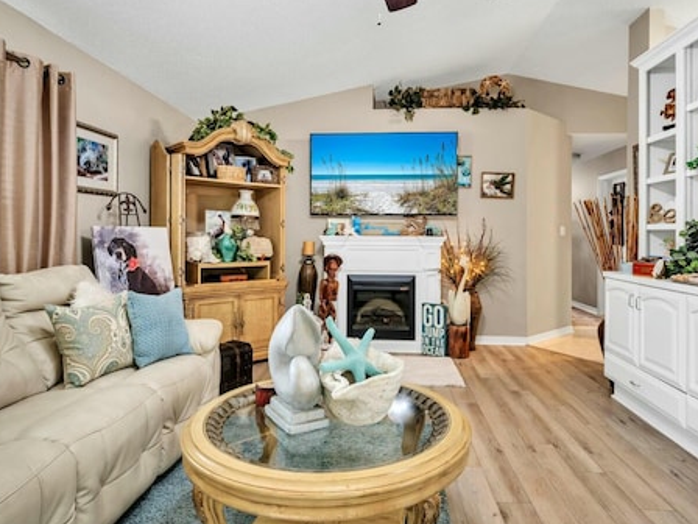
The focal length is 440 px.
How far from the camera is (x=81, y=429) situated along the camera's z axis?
1542 mm

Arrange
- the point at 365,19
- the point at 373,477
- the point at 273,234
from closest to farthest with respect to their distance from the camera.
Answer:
the point at 373,477
the point at 365,19
the point at 273,234

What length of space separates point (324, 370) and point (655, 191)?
2.87 metres

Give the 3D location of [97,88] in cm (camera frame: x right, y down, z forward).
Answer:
(-169, -118, 306)

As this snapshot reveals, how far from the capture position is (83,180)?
9.81 feet

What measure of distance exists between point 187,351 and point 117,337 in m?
0.37

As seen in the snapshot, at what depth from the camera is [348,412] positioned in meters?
1.47

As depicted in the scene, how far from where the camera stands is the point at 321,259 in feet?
15.8

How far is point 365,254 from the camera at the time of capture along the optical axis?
451cm

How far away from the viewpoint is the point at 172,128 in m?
4.07

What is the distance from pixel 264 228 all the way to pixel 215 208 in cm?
46

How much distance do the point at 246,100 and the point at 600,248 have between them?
15.5 ft

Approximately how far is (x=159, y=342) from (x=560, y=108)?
4782 millimetres

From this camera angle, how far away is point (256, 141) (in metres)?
3.75

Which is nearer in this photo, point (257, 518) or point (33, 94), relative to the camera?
point (257, 518)

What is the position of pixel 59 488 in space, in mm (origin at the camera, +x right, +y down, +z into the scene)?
(-827, 649, 1367)

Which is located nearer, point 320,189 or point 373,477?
point 373,477

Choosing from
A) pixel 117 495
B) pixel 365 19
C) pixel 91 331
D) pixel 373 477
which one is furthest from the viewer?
pixel 365 19

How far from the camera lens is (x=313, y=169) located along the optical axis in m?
4.72

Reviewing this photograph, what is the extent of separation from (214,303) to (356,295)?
1.51 meters

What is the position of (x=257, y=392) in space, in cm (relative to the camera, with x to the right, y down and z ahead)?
(-34, 49, 175)

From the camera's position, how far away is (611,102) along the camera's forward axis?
4.85 m

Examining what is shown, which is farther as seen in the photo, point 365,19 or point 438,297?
point 438,297
